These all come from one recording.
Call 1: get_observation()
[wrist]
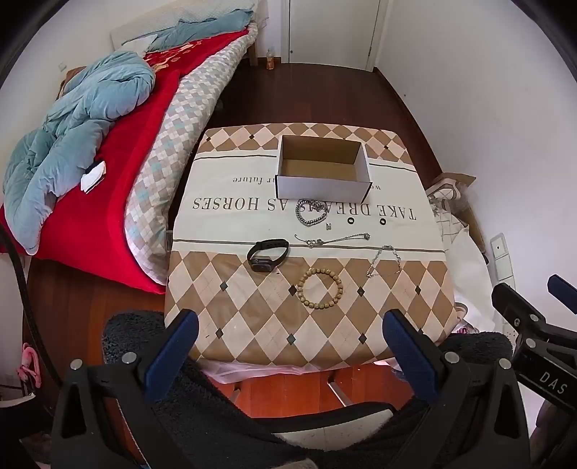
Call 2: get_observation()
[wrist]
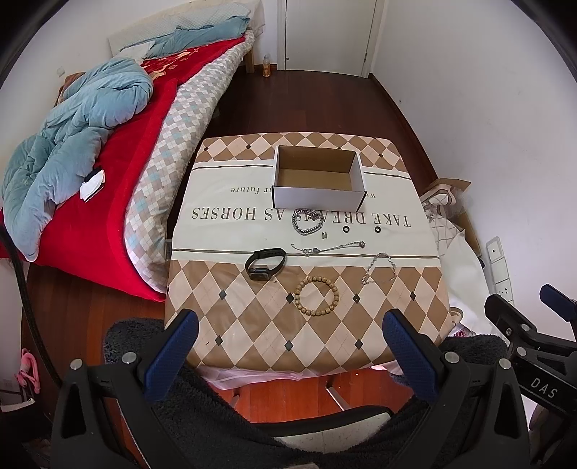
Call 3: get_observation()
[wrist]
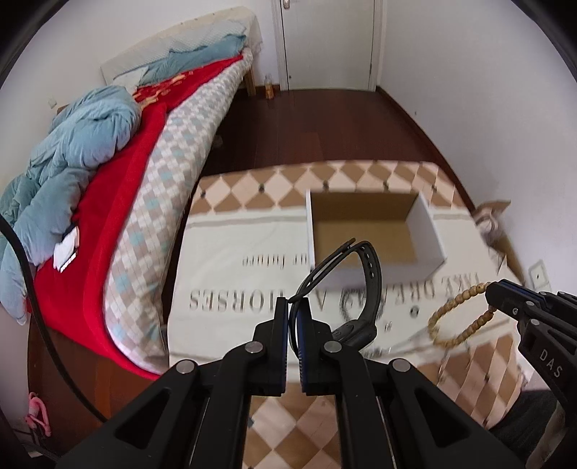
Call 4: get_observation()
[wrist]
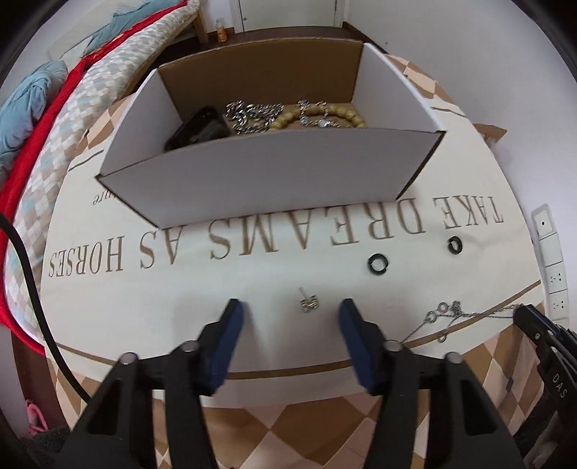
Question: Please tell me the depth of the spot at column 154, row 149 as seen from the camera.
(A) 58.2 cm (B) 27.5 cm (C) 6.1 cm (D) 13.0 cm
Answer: D

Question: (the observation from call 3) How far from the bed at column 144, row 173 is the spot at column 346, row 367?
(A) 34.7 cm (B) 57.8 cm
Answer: B

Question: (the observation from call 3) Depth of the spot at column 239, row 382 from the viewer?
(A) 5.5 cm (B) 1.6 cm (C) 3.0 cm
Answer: A

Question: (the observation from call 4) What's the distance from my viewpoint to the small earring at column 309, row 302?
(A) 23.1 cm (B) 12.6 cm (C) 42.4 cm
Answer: B

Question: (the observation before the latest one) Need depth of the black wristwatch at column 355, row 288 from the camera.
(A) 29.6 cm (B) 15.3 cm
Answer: A

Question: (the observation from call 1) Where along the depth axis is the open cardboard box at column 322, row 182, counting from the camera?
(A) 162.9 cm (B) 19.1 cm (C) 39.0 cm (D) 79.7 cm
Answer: C

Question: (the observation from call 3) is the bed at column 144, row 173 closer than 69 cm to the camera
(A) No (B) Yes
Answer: B

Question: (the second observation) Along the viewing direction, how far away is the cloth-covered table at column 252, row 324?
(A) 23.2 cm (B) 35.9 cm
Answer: B

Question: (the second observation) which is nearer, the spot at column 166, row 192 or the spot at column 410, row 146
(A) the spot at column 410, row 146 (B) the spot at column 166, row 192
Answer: B

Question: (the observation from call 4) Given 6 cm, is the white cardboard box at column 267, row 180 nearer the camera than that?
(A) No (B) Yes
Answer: A

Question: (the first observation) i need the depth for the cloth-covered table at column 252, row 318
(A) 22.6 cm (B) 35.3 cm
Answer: B

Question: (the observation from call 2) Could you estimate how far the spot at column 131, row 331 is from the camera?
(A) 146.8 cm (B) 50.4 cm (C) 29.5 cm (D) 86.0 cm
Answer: C

